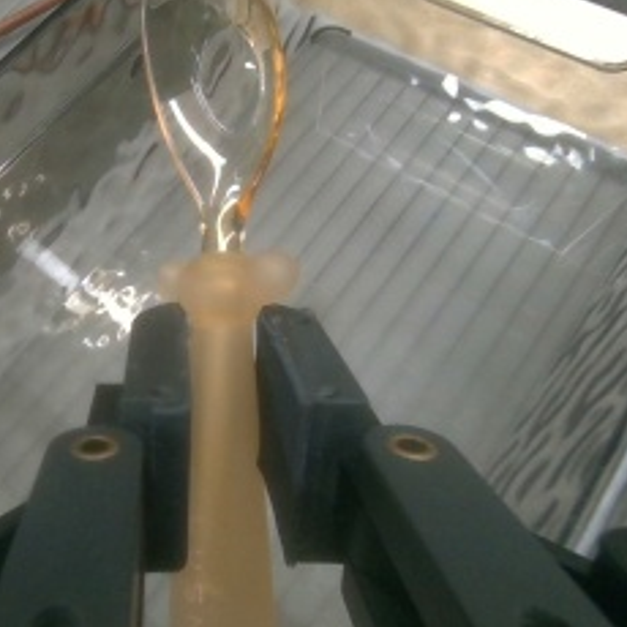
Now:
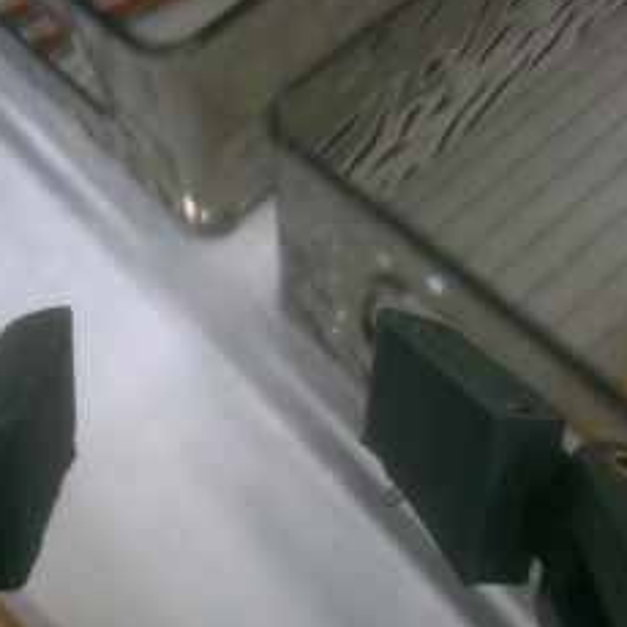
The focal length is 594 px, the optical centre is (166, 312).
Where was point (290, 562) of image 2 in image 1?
out of view
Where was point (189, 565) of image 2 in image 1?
out of view
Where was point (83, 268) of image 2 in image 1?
out of view
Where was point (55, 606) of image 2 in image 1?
out of view
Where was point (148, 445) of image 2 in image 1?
out of view
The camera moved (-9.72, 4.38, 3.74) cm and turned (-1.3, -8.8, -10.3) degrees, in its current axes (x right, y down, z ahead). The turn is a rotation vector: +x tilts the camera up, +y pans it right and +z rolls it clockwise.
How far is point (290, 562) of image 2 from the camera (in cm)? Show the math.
Same point in image 1: out of view, so can't triangulate
Depth: about 14.9 cm
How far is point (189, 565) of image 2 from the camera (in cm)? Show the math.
Same point in image 1: out of view, so can't triangulate
Depth: about 15.3 cm
